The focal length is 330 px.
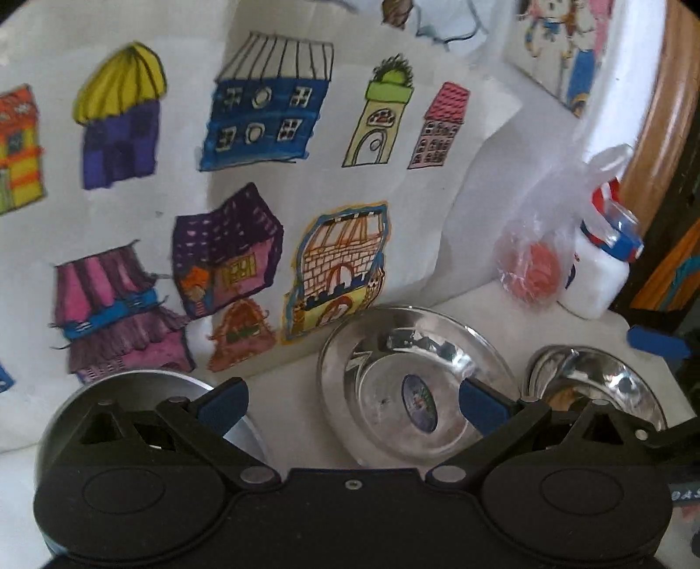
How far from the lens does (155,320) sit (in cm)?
14.8

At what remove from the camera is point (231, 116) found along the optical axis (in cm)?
11.0

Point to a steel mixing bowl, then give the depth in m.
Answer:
(145, 394), 0.148 m

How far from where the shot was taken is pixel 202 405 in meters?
0.096

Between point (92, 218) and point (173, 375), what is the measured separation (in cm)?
9.2

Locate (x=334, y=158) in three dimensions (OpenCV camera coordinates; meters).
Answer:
(-0.010, -0.073, 0.156)

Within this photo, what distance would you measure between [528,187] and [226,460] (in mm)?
366

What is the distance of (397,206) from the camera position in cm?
21.0

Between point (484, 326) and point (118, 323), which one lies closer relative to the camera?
point (118, 323)

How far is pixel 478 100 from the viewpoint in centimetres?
17.8

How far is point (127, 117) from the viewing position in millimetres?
84

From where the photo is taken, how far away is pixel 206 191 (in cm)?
12.5

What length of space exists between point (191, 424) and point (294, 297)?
132mm

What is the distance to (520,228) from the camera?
333 millimetres

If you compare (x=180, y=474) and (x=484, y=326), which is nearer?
(x=180, y=474)

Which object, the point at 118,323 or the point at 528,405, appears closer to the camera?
the point at 528,405

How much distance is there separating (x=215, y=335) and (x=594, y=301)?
43.8 cm

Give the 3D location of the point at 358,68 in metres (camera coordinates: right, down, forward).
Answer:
(0.003, -0.110, 0.126)

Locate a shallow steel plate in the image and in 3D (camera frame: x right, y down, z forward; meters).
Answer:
(411,385), at (0.046, 0.065, 0.246)
